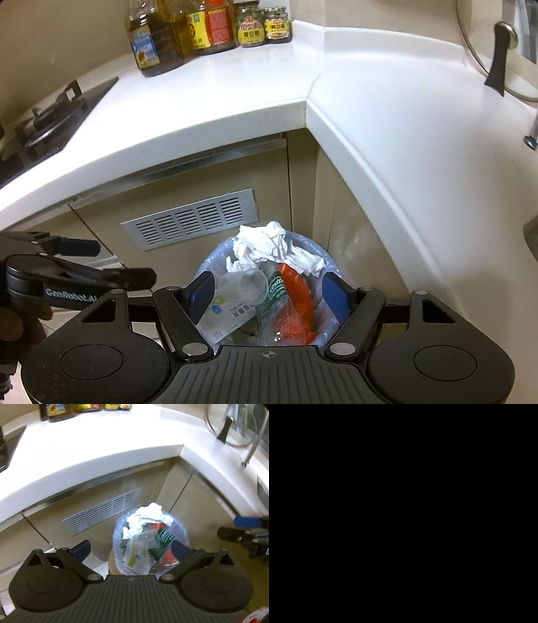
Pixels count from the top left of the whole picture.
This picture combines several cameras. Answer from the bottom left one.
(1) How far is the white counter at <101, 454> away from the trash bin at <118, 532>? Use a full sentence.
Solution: Measured in 3D, the distance from the white counter at <101, 454> to the trash bin at <118, 532> is 24.5 cm.
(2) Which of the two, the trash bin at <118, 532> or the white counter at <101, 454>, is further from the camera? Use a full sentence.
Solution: Of the trash bin at <118, 532> and the white counter at <101, 454>, the one with the larger depth is the trash bin.
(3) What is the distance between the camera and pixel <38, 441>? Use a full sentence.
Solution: The distance between the camera and pixel <38, 441> comes out to 19.6 cm.
